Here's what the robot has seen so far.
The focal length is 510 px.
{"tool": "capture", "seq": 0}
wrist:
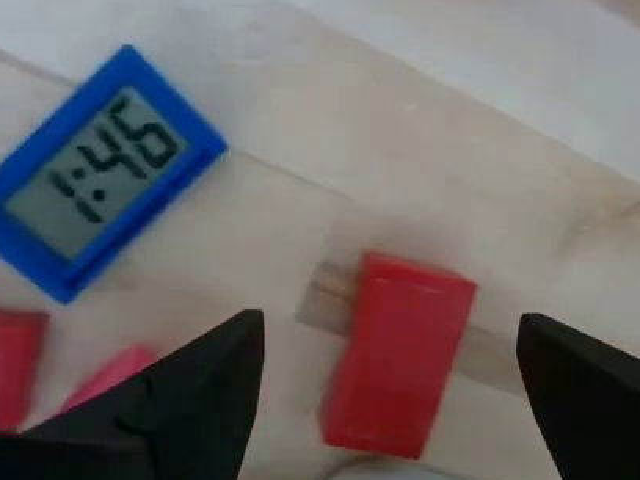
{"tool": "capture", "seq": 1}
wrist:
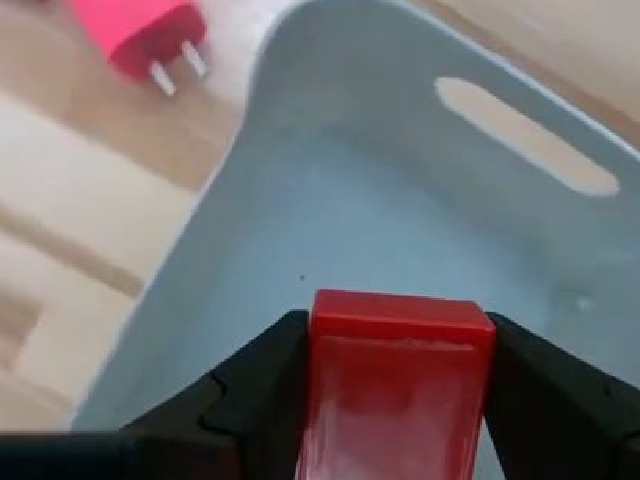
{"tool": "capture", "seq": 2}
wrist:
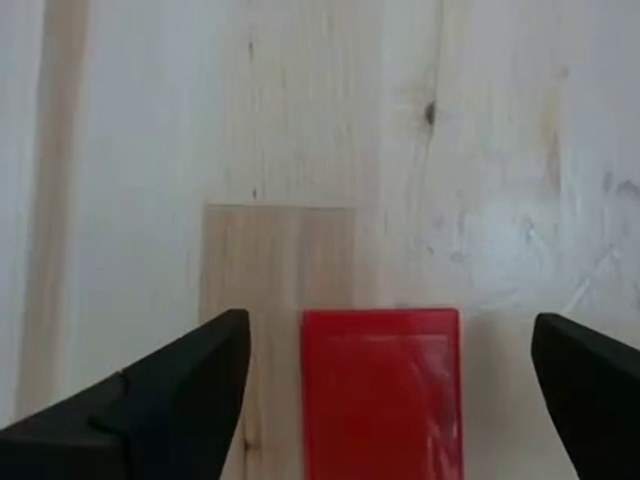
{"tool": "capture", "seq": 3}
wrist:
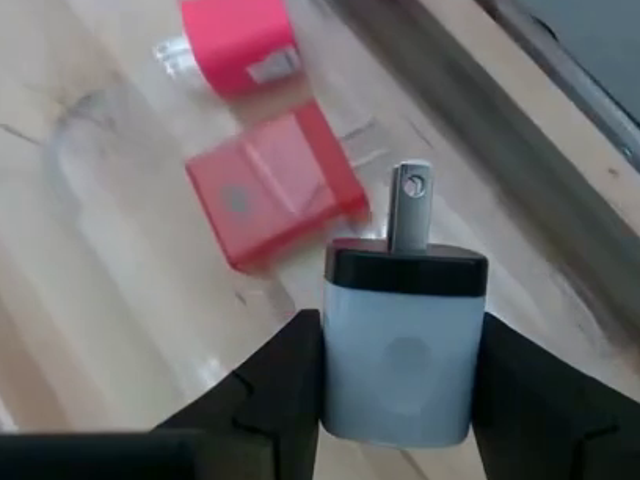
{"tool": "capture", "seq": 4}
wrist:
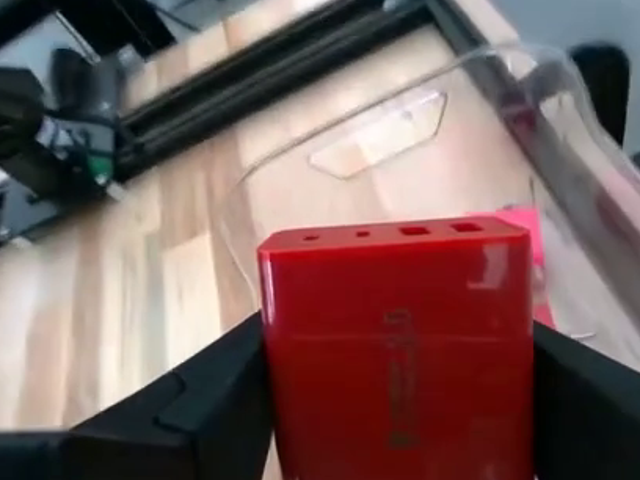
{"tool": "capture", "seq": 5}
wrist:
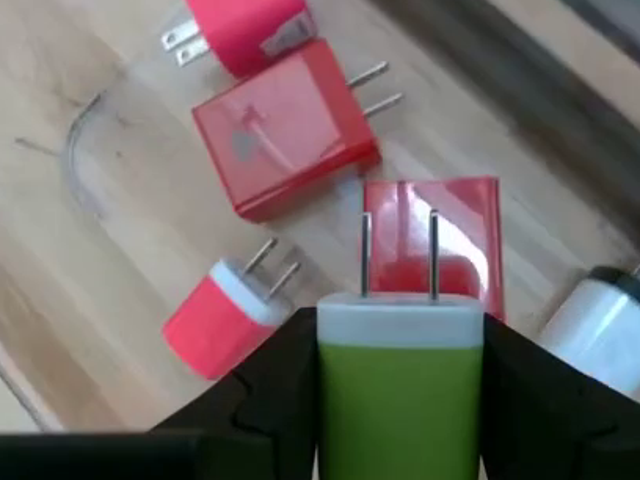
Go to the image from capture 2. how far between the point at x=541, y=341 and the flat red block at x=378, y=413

about 37 mm

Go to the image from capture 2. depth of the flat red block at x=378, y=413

about 109 mm

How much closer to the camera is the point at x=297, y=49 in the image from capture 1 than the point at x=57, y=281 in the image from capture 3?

98 mm

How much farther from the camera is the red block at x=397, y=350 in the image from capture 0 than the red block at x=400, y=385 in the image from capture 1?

61 mm

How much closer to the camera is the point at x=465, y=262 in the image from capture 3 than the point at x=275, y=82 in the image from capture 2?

42 mm

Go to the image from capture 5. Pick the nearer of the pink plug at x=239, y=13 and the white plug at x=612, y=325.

the white plug

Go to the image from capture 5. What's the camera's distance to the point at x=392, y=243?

about 121 mm

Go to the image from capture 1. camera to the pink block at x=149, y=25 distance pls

about 157 mm

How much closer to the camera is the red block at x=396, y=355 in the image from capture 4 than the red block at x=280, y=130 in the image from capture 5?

93 mm

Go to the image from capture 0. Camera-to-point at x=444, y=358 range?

about 152 mm

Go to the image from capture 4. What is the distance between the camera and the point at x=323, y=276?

about 82 mm

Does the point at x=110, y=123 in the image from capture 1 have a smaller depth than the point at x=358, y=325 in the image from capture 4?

no

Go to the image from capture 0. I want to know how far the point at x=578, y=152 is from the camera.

about 166 mm

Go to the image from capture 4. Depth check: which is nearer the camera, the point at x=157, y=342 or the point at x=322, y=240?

the point at x=322, y=240

